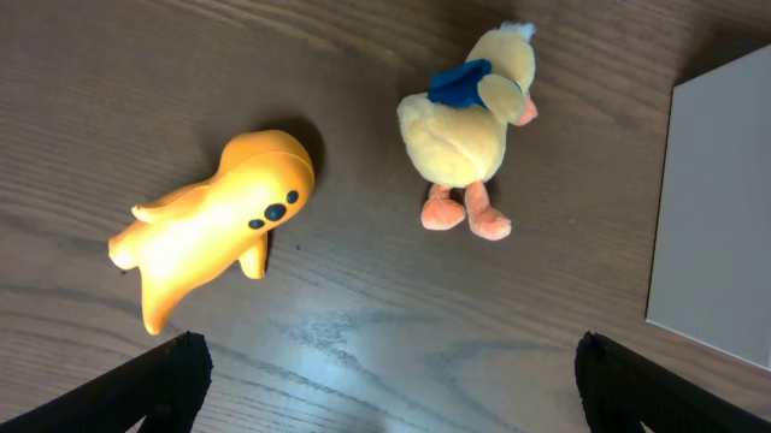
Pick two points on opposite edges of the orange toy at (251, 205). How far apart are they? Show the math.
Physical span ≈ 12.8 cm
Edge pixels: (142, 280), (311, 164)
Span in the image = sqrt((311 - 142)^2 + (280 - 164)^2) = 205 px
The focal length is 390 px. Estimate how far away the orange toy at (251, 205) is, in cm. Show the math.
Distance from the camera = focal length * physical span / span in the image = 390 * 12.8 / 205 = 24.4 cm
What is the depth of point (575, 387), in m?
0.31
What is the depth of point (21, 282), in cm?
30.0
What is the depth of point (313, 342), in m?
0.30
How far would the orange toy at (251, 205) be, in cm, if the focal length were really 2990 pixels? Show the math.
Distance from the camera = focal length * physical span / span in the image = 2990 * 12.8 / 205 = 186.7 cm
